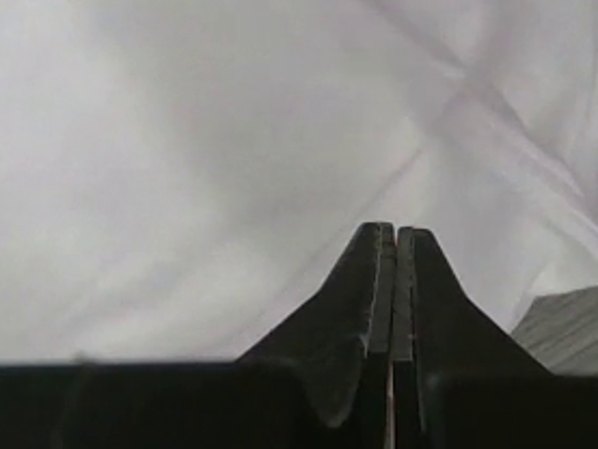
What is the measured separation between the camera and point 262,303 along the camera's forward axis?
210mm

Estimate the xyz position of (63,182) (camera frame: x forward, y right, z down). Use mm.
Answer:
(213, -56, -11)

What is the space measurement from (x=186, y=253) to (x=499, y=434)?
0.587 feet

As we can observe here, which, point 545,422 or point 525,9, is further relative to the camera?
point 525,9

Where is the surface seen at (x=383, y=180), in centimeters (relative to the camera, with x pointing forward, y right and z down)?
(19.2, 1.9, -1.0)

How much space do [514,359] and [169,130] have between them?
13.0 cm

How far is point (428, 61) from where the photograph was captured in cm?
18.4

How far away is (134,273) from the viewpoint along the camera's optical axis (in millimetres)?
215

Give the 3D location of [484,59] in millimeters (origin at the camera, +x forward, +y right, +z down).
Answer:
(182, 41, -37)

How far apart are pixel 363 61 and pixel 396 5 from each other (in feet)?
0.048

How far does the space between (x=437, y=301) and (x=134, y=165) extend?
4.58 inches

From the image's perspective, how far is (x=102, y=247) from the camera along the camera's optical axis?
215 mm

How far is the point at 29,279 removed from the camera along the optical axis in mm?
223

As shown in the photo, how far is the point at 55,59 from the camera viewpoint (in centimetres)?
20.6

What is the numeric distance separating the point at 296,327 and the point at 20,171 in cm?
13.5

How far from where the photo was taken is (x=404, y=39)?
18.4 cm

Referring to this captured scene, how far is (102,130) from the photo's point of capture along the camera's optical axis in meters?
0.207

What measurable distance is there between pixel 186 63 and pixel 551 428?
0.174 m

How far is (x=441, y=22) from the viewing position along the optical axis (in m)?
0.184

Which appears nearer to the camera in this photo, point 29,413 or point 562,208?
point 29,413
